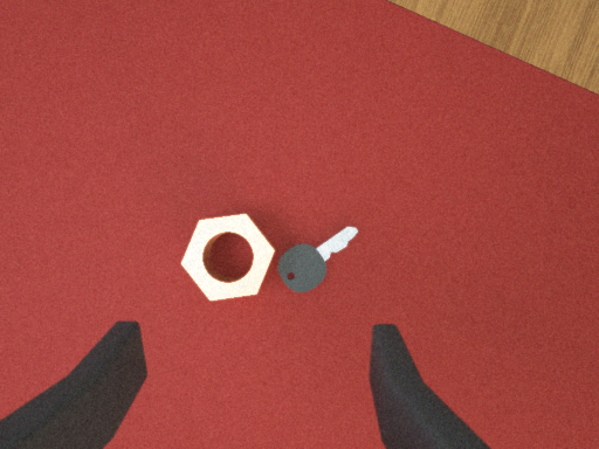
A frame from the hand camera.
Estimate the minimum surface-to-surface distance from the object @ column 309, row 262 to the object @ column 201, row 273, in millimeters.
4
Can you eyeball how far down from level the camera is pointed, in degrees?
88
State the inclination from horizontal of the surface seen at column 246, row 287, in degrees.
1
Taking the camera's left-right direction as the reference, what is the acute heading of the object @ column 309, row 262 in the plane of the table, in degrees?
35
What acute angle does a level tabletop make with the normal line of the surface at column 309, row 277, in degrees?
90
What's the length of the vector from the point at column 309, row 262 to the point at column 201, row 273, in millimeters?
55
